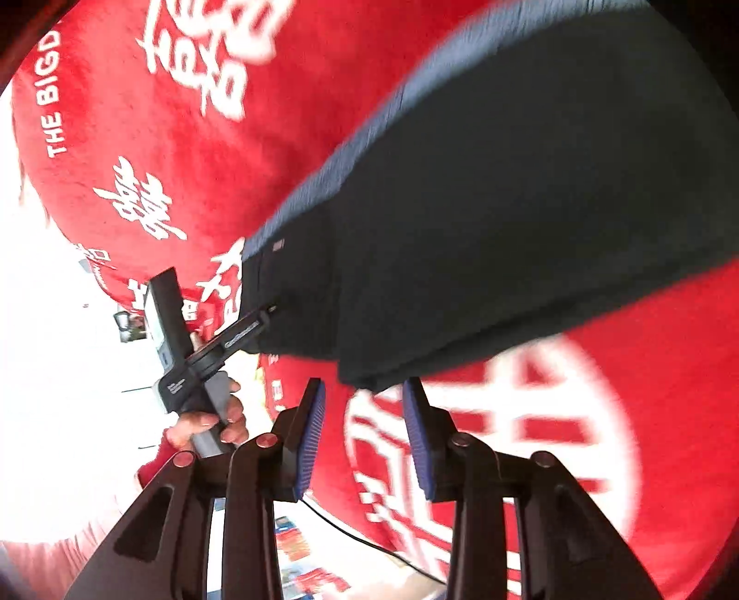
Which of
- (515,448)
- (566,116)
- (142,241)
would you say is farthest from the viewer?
(142,241)

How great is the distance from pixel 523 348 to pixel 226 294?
2.464 feet

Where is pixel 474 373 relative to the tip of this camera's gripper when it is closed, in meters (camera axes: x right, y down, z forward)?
(0.061, -0.003, 0.020)

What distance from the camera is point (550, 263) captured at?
106mm

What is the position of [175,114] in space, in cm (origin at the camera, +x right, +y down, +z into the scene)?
(-18.1, -19.2, 17.8)

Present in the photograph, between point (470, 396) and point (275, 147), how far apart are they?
0.275 meters

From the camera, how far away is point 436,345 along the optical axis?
0.162 meters

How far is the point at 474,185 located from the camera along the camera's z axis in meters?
0.134

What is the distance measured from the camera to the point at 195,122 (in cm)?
19.3

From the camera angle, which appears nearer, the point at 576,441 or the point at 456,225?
the point at 576,441

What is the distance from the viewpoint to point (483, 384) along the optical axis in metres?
0.143

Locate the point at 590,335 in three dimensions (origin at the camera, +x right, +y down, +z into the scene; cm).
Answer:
(10.1, 1.0, 9.7)

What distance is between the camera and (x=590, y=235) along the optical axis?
88 mm

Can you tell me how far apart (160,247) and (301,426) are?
1.880 feet

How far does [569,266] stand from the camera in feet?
0.324

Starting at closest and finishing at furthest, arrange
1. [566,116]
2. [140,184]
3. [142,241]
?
[566,116] → [140,184] → [142,241]

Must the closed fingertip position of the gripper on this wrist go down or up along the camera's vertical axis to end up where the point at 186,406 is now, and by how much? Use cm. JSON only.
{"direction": "down", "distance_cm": 5.9}

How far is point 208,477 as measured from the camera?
2.44 inches

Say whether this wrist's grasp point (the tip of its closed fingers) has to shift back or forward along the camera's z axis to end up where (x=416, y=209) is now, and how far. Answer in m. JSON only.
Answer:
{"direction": "forward", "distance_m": 0.039}

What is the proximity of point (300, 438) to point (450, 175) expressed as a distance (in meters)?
0.152

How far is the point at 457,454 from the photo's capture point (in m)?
0.073

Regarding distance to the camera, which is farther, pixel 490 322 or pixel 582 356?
pixel 490 322

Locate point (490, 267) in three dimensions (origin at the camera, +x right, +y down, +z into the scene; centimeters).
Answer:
(6.3, -2.3, 13.2)

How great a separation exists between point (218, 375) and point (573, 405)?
0.990 ft

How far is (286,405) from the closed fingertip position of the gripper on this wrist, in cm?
31.3

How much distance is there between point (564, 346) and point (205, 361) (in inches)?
11.47

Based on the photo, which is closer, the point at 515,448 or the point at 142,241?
the point at 515,448
